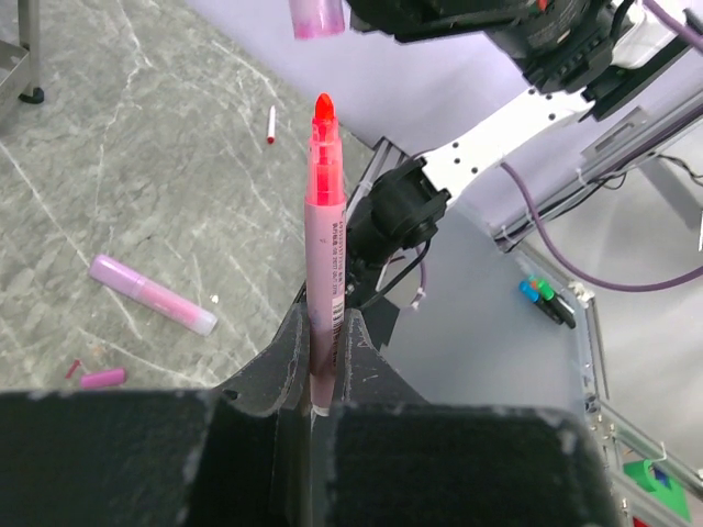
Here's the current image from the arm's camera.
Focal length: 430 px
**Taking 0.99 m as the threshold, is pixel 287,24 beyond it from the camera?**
Nope.

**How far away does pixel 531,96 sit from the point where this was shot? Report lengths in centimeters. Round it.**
45 cm.

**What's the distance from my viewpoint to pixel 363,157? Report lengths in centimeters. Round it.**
72 cm.

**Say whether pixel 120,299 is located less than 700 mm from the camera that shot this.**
Yep.

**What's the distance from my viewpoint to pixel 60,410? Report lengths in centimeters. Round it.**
3 cm.

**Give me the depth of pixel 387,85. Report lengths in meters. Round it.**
0.72 m.

